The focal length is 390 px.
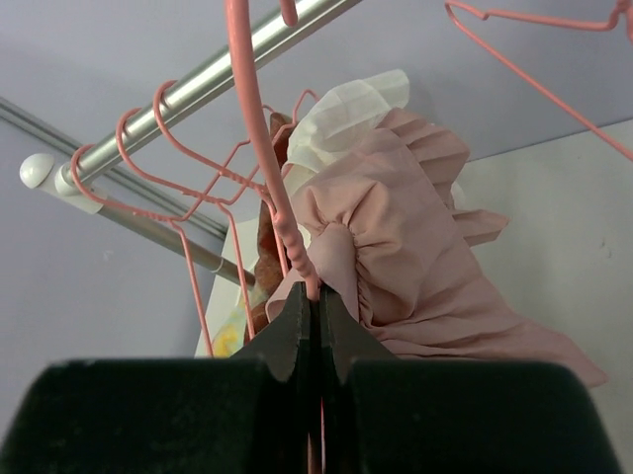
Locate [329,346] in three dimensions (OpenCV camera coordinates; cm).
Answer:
(0.2, 2.3, 8.6)

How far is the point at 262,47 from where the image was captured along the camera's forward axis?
193mm

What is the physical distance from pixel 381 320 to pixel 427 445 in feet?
0.59

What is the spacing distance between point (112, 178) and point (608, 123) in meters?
0.99

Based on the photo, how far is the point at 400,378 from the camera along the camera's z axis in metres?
0.03

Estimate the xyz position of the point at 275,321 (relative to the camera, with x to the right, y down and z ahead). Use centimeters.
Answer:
(-1.2, 2.1, 10.3)

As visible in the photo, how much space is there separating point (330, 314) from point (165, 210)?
100.0 centimetres

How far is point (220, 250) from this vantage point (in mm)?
1142

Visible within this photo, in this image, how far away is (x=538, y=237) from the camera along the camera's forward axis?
23.47 inches

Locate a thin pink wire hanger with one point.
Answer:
(262, 148)

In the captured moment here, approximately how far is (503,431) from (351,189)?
18.6 cm

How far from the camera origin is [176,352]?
990 mm

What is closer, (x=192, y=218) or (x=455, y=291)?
(x=455, y=291)

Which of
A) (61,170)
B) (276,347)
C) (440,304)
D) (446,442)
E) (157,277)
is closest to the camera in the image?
(446,442)

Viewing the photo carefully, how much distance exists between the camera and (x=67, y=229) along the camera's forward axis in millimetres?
824

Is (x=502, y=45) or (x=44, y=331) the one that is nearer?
(x=502, y=45)

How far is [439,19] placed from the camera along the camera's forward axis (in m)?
0.48

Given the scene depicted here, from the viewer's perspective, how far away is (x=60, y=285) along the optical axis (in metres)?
0.80
